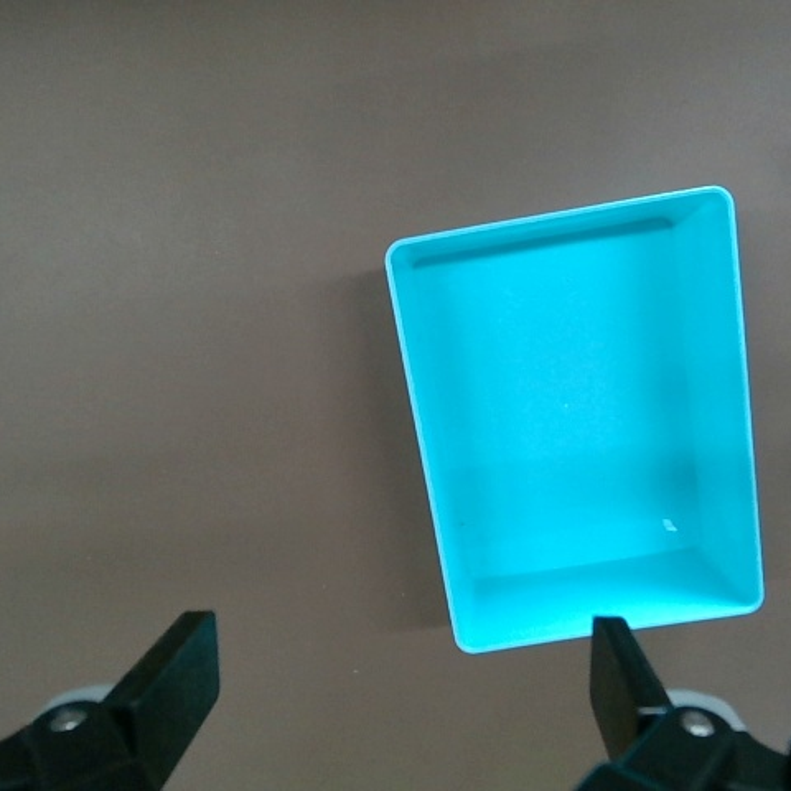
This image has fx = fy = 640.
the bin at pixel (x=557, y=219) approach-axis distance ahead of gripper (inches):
11.7
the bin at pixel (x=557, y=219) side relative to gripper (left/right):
right
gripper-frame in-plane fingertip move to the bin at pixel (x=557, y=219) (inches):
3.4 to the right, 5.9 up
